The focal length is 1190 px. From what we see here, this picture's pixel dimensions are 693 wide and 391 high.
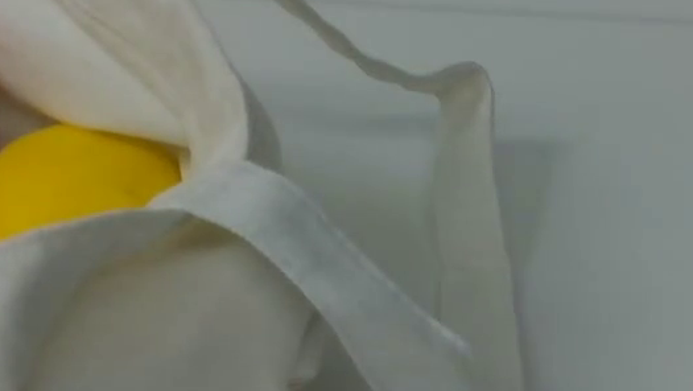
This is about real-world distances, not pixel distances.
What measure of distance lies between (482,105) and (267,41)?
0.488ft

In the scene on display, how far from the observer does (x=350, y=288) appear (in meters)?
0.263

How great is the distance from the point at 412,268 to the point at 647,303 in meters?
0.082

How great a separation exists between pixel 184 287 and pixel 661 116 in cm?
31.1

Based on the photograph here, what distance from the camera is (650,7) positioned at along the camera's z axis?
23.10 inches

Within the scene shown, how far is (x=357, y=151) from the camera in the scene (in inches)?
19.16

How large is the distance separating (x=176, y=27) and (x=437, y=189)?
15.9 centimetres

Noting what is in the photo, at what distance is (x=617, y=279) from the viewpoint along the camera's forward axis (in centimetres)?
41.1

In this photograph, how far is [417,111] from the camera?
515mm

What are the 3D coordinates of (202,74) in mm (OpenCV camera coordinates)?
(-37, -31, 322)

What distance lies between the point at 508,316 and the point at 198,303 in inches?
6.30

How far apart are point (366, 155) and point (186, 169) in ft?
0.479

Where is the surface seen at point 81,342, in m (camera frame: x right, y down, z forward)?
(-0.051, 0.029, 0.241)

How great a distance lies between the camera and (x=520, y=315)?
1.295ft

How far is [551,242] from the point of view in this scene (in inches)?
16.90

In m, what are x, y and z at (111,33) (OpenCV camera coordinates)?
(-0.064, -0.044, 0.347)

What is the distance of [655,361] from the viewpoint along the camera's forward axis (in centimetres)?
37.3

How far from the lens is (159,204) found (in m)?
0.248
